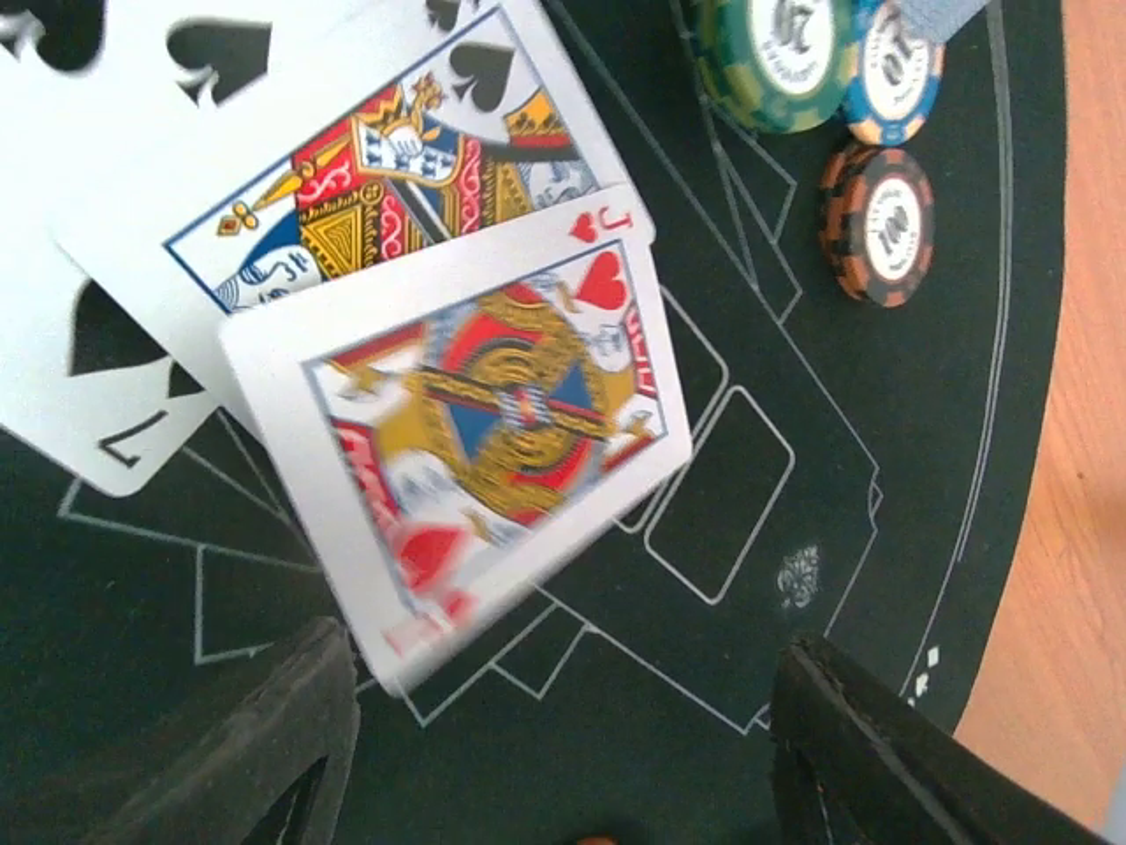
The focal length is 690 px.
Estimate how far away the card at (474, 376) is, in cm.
13.2
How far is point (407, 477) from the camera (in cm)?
11.7
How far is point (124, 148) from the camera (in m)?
0.089
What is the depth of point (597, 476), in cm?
14.1
